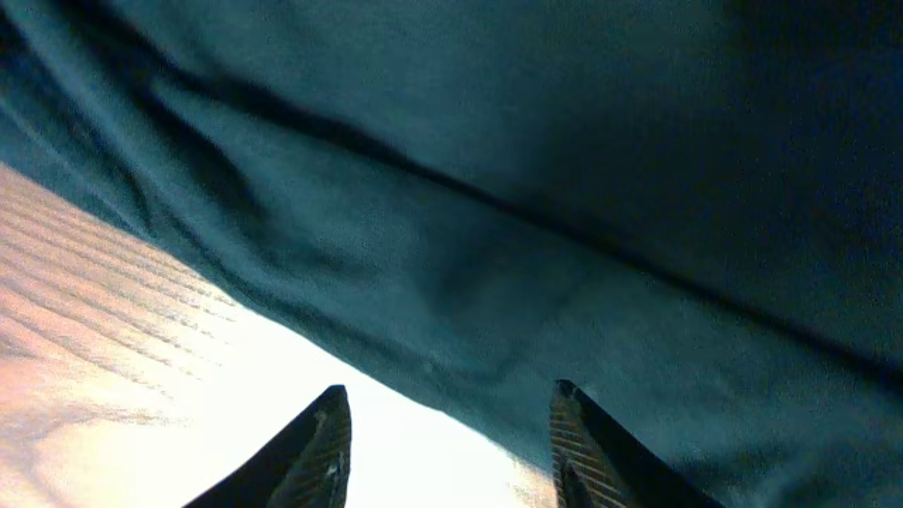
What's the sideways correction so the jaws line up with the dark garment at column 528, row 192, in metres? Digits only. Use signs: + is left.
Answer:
-0.024
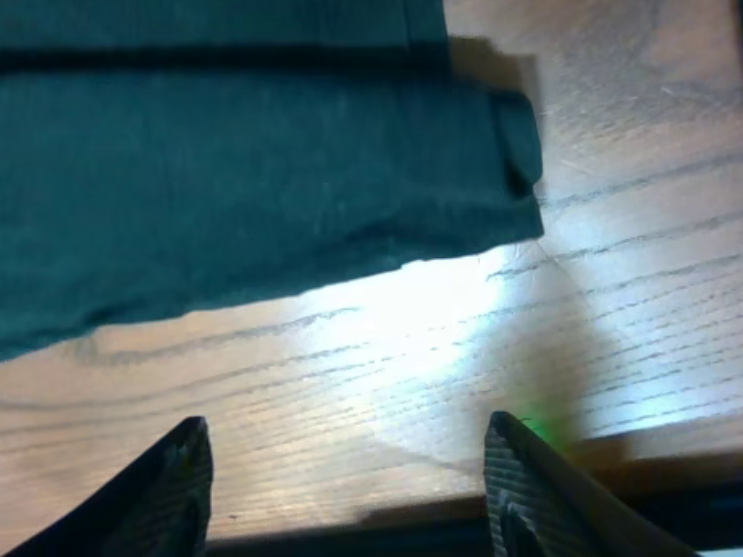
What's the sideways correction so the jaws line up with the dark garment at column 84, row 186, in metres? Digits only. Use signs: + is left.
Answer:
+0.088
